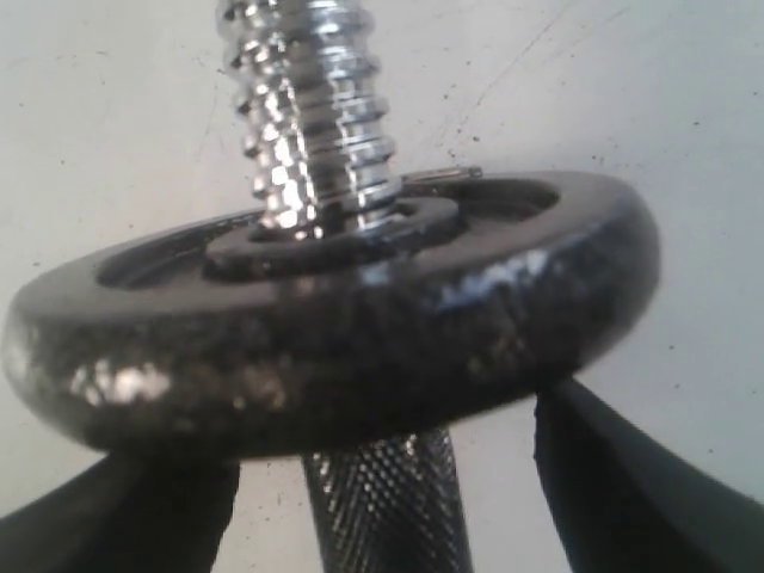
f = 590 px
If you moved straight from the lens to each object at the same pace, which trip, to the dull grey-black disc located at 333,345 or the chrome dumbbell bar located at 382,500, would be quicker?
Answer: the dull grey-black disc
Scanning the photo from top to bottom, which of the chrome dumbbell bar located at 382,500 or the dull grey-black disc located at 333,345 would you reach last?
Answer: the chrome dumbbell bar
